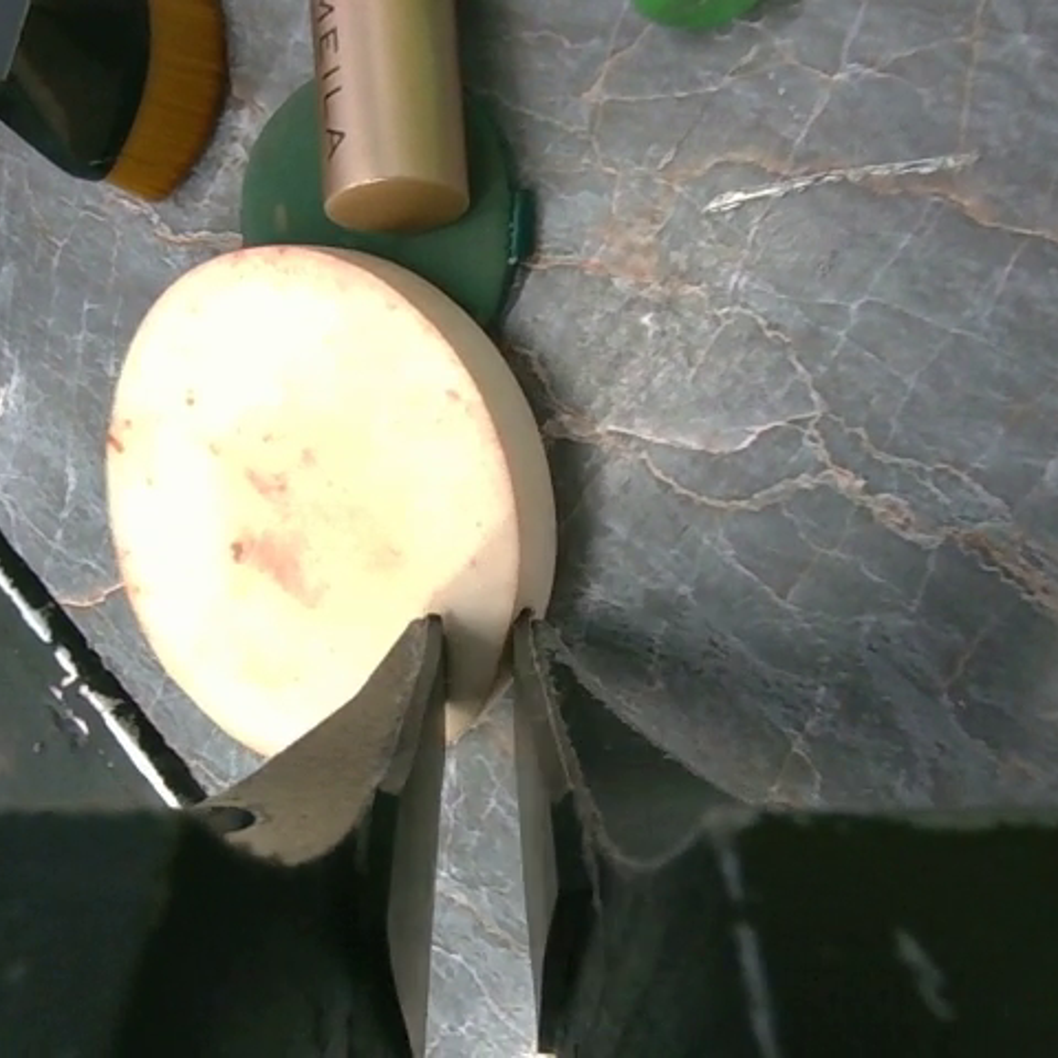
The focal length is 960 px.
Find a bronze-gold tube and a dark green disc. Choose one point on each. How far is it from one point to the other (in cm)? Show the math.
Bronze-gold tube: pixel (393, 153), depth ≈ 12.8 cm
Dark green disc: pixel (463, 254), depth ≈ 14.4 cm
Offset in the image plane ≈ 1.3 cm
Depth offset = 14.4 − 12.8 = 1.6 cm
Total distance = √(offset in the image plane² + depth offset²) = √(1.3² + 1.6²) = 2.1 cm
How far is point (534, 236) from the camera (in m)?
0.147
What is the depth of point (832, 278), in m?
0.128
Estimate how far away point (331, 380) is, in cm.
14.6
